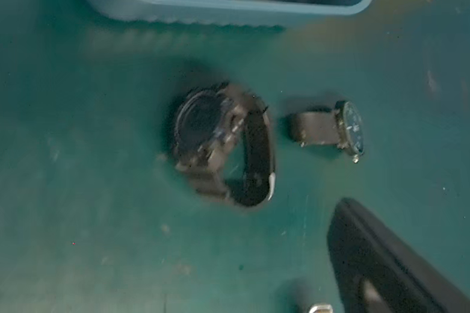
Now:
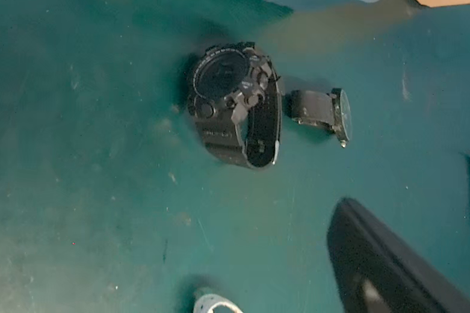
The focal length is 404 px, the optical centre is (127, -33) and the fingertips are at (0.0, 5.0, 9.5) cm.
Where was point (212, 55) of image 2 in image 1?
[190, 100]
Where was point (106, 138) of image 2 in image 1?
[92, 202]
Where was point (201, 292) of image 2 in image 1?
out of view
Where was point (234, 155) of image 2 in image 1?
[221, 199]
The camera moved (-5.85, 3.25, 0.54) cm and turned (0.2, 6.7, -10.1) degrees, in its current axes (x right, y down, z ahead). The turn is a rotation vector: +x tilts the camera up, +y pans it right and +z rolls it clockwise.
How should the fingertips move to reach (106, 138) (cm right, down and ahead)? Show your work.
Same point in image 1: (92, 202)
Lens distortion: small
Corrected for the turn = (92, 202) rotated by (-0.2, -6.7, 10.1) degrees = (2, 195)
Shift in x = 2 − 106 = -104 px
Pixels from centre = 2 − 127 = -125 px
Depth = (focal length × move right − pixels from centre × move ahead) / shift = (404 × (-5.85) − (-125) × 0.54) / (-104) = (-2363.4 − (-67.5)) / (-104) = -2295.9 / (-104) = 22.1 cm
Right of the camera ≈ -1.1 cm
Down from the camera ≈ 8.7 cm
Offset = (right, down, depth) − fingertips = (-1.1, 8.7, 22.1) − (0.0, 5.0, 9.5) = (-1.1, 3.7, 12.6) cm
Between the fingers? no
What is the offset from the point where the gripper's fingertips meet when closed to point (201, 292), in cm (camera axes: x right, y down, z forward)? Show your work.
Same point in image 1: out of view, so can't triangulate
Depth by eye ≈ 23.1 cm
Right of the camera ≈ 4.3 cm
Down from the camera ≈ 17.4 cm
Offset = (right, down, depth) − fingertips = (4.3, 17.4, 23.1) − (0.0, 5.0, 9.5) = (4.3, 12.4, 13.6) cm
Between the fingers? no
